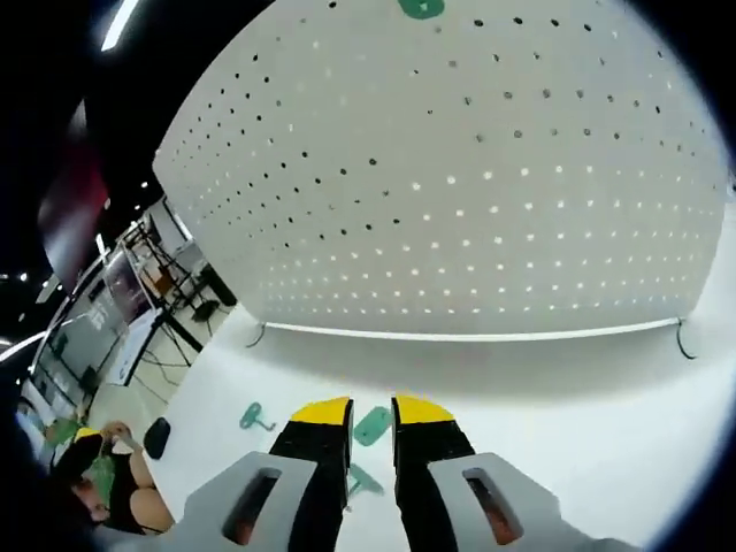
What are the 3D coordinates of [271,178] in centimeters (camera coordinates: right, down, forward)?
(-9.1, -9.6, 19.4)

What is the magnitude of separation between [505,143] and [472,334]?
193 millimetres

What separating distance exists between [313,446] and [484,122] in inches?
7.03

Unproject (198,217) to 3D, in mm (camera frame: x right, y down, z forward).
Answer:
(-251, -96, 277)

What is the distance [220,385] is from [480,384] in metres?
0.405

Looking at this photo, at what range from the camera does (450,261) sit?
0.634 ft

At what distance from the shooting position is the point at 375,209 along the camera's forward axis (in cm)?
18.4

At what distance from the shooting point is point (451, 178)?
0.479 ft

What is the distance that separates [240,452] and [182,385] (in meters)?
0.293

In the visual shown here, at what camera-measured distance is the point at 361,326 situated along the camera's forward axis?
12.06 inches

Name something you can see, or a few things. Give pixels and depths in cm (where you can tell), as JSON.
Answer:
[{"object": "person", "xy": [99, 460]}, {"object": "plate", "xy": [483, 196], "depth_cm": 14.5}, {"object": "green hook", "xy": [372, 426], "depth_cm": 20.9}, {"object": "mounted hook", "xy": [421, 7]}]

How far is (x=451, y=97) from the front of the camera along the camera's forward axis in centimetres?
10.7

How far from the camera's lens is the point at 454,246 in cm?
18.1

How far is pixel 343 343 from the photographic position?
323 mm

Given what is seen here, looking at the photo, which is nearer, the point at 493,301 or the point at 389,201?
the point at 389,201

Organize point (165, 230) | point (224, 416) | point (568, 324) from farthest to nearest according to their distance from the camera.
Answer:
point (165, 230)
point (224, 416)
point (568, 324)

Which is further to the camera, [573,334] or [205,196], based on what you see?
[205,196]

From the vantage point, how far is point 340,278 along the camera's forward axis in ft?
0.840
